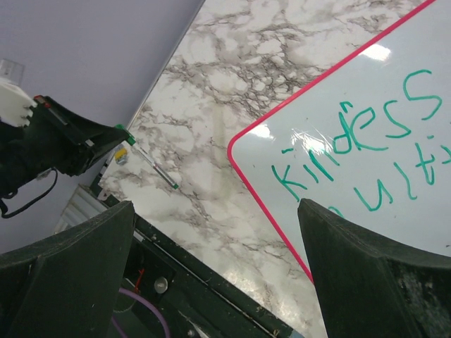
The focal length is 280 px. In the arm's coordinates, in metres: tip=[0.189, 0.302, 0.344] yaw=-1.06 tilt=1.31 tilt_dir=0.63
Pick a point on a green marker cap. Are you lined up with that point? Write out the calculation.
Green marker cap: at (130, 140)
Going straight down, the gripper lands at: (318, 260)
Error right in the picture: about -0.239 m
Error up in the picture: about 0.183 m
Picture right, in the arm's axes = (cos(yaw), sin(yaw)) = (cos(-1.06), sin(-1.06)) = (0.489, -0.872)
Picture up, in the arm's axes = (-sin(yaw), cos(yaw)) = (0.872, 0.489)
Move = error right * picture right + error up * picture up = -0.239 * (0.489, -0.872) + 0.183 * (0.872, 0.489) = (0.043, 0.298) m
New position = tip + move = (0.189, 0.302) + (0.043, 0.298) = (0.232, 0.600) m
Length of the move = sqrt(0.043^2 + 0.298^2) = 0.301 m
Lined up (within 0.02 m)? 0.301 >= 0.02, so no
